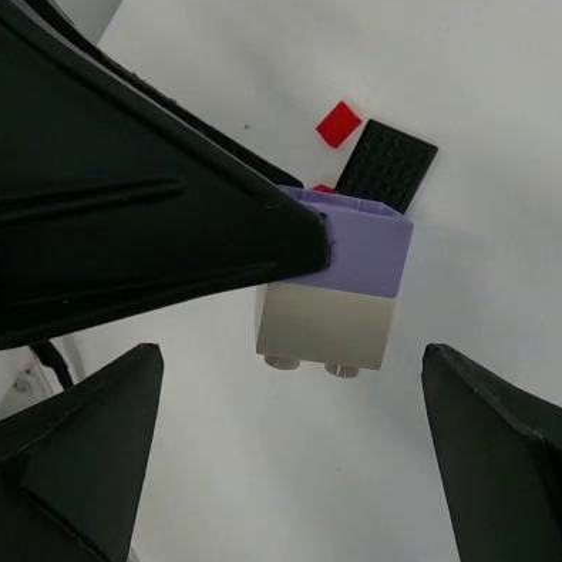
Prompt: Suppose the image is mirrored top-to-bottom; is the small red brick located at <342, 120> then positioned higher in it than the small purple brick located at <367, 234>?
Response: no

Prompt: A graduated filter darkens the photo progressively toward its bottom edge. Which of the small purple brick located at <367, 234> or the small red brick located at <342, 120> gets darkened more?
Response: the small purple brick

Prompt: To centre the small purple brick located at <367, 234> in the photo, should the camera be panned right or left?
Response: right

